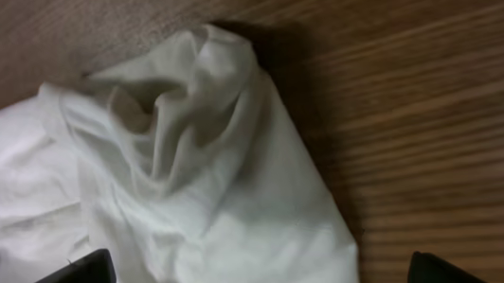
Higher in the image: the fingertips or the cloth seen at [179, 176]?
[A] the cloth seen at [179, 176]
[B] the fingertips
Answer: A
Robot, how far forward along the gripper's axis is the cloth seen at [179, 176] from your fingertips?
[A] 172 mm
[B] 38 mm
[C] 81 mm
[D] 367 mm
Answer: B
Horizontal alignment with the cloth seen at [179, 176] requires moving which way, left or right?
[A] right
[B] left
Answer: B
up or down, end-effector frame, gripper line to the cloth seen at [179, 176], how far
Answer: up by 11 mm
